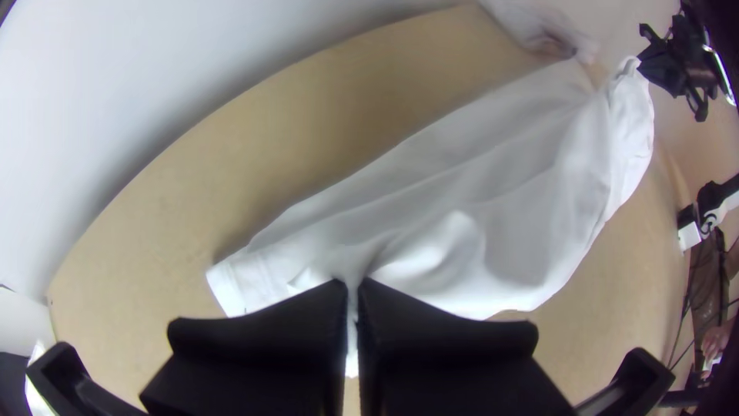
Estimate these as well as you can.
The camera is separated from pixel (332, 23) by 45.7 cm.
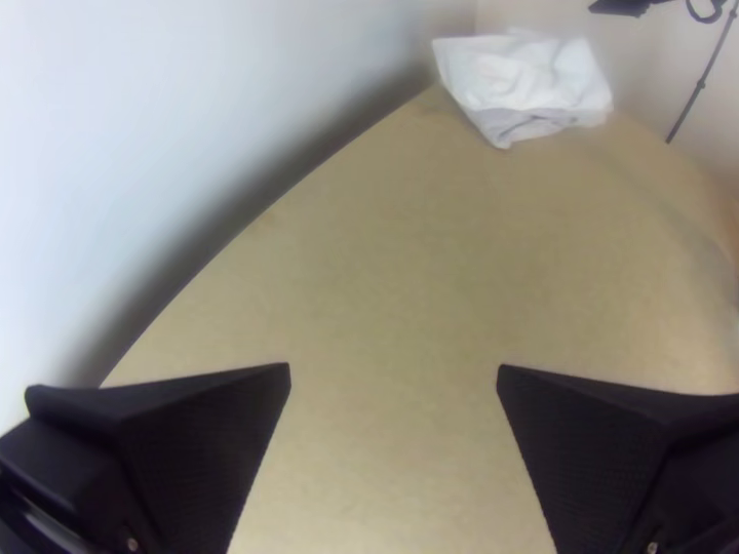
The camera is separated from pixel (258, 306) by 38.1 cm.
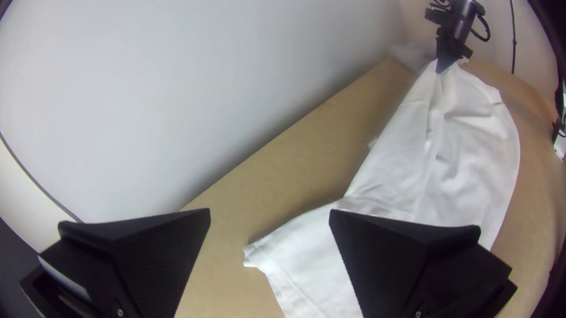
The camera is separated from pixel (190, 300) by 30.5 cm.
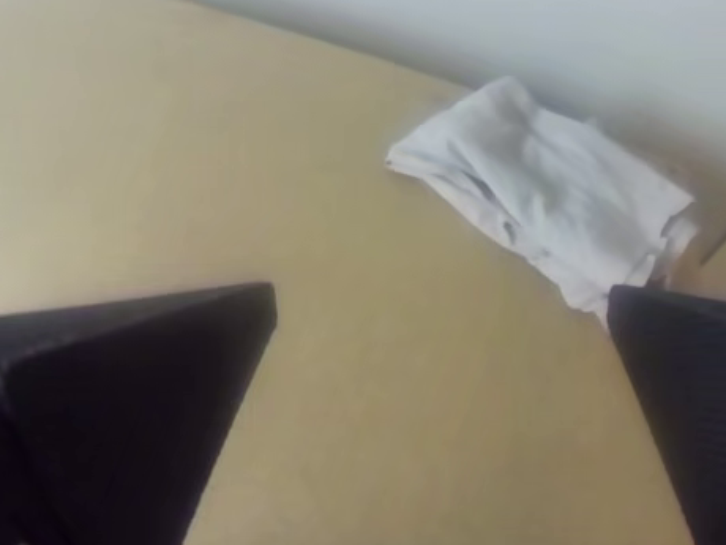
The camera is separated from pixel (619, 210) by 45.2 cm.
